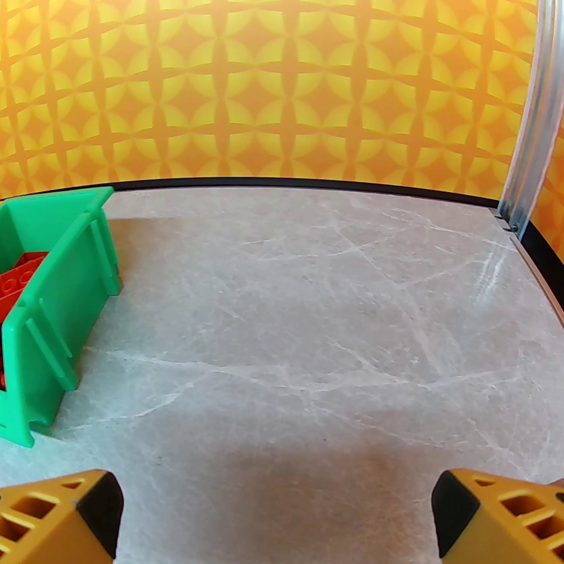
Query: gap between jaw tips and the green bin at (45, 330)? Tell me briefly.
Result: The separation between the fingertips and the green bin at (45, 330) measures 15.2 cm.
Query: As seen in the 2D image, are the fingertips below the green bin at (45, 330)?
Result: Yes.
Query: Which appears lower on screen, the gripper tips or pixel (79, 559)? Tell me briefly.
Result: In the image, pixel (79, 559) appears lower than the gripper tips.
